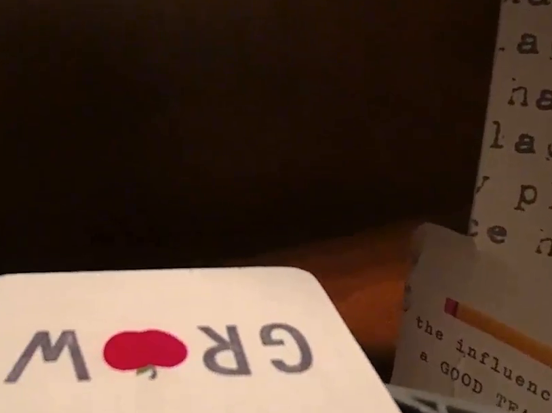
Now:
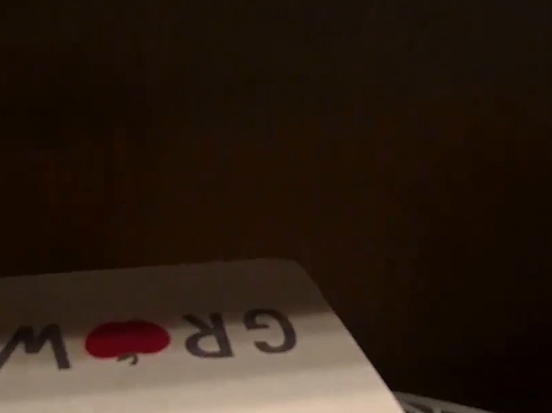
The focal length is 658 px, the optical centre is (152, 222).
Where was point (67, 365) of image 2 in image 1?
moved
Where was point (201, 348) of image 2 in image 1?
moved
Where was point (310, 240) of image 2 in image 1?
out of view
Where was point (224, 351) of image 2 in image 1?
moved
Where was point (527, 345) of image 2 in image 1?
[28, 206]
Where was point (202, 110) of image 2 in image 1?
out of view
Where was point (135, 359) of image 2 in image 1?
moved
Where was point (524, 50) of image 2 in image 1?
out of view
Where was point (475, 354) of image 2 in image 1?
out of view
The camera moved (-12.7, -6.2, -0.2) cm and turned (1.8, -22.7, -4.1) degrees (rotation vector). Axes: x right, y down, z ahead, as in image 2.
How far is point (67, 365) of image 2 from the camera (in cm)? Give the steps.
Same point in image 1: it moved, so can't triangulate
Depth ≈ 10.3 cm
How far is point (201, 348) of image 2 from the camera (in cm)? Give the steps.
Same point in image 1: it moved, so can't triangulate
Depth ≈ 10.8 cm
